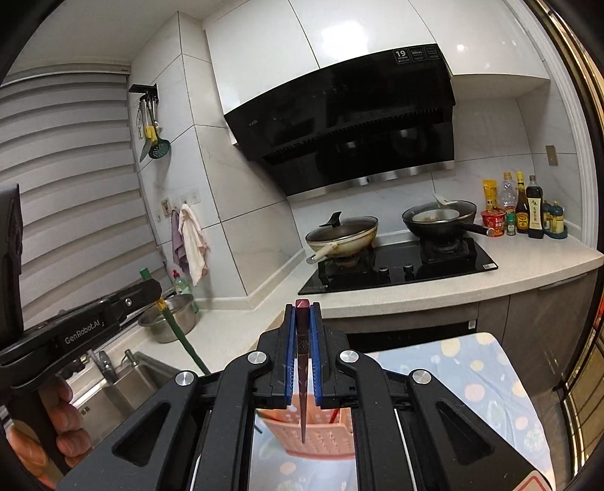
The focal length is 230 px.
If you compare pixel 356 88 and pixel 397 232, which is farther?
pixel 397 232

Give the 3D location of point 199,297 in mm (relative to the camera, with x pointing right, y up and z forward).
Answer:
(-486, -202, 1010)

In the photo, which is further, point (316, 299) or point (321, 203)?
point (321, 203)

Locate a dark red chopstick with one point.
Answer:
[303,378]

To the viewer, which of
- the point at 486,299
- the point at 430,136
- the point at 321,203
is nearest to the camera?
the point at 486,299

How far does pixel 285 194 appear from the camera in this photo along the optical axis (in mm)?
1229

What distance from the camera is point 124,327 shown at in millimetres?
785

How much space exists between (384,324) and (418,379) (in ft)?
2.329

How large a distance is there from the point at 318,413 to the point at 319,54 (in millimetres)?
1055

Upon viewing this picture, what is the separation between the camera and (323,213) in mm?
1279

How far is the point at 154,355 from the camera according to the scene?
68.9 cm

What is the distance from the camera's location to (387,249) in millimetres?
1089

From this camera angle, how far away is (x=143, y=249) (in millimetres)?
935

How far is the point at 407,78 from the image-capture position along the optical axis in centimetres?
57.8

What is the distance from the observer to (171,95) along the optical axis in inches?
27.65

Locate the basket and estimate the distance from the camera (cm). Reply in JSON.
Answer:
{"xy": [313, 438], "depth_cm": 28.2}

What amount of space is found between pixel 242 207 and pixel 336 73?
25.63 inches

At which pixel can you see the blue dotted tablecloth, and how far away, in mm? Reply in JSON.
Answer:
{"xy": [479, 382], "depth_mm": 335}

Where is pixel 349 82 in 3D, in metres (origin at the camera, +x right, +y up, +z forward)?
(0.161, 0.600, 0.651)

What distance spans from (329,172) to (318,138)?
0.199 m
